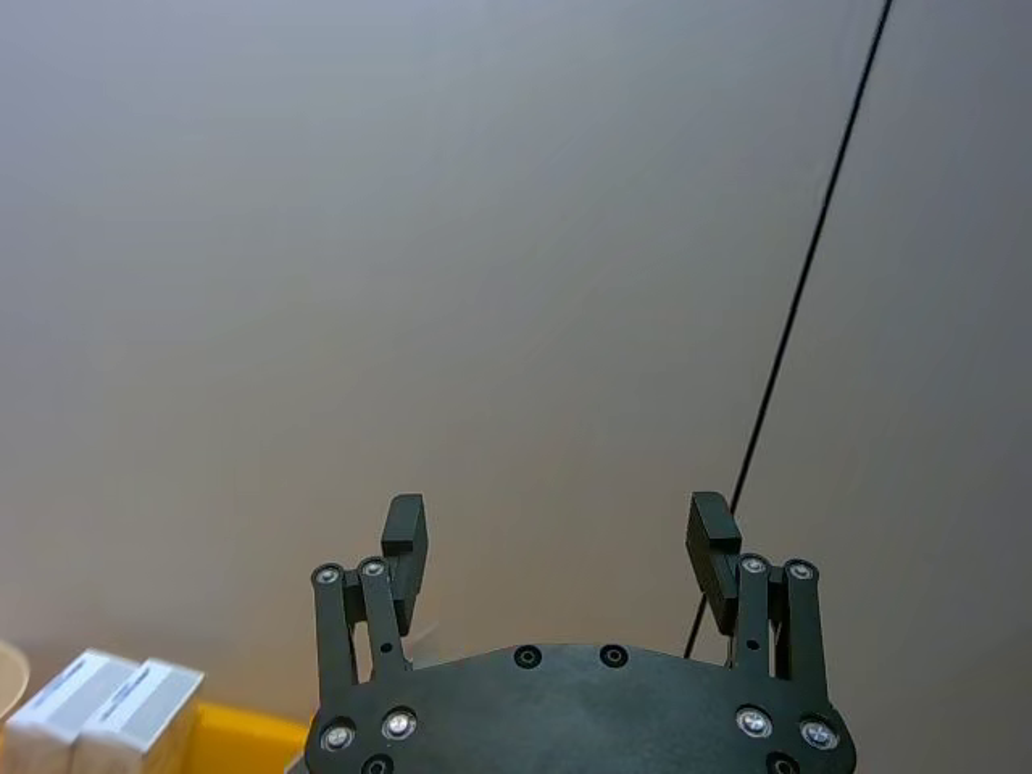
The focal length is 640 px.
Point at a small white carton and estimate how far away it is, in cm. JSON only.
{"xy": [137, 734], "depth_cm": 31.8}
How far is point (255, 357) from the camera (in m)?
0.36
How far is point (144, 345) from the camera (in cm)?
35.9
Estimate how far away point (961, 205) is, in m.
0.34
